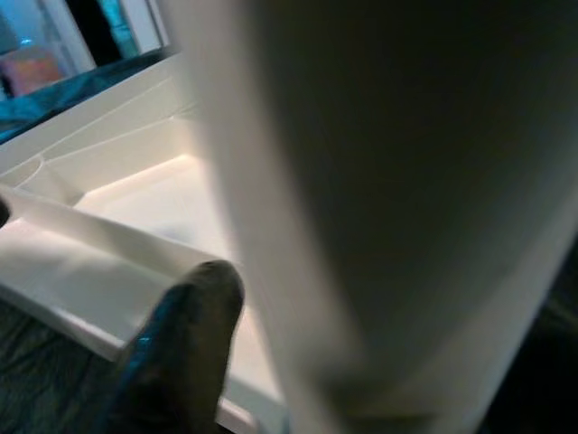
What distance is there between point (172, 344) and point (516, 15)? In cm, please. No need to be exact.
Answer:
9 centimeters
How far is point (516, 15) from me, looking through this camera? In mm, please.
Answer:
73 millimeters
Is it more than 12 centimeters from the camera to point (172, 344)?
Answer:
No
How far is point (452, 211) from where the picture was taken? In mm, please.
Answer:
89 millimeters
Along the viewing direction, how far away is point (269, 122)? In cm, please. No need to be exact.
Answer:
9 centimeters
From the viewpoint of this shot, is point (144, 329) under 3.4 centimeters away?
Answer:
No
